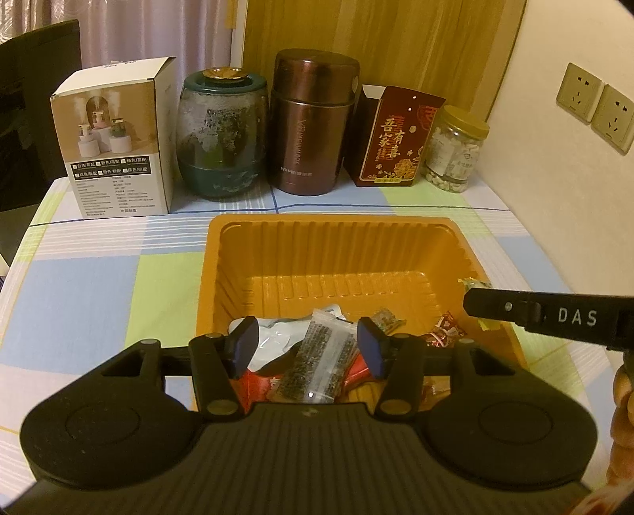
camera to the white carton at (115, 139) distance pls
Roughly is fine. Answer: 10 inches
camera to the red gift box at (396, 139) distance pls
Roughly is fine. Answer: 16 inches
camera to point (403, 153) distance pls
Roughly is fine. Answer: 17 inches
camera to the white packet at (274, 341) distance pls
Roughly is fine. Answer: 9 inches
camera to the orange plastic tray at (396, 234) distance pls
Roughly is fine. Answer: 12 inches
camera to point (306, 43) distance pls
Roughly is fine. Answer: 14 inches
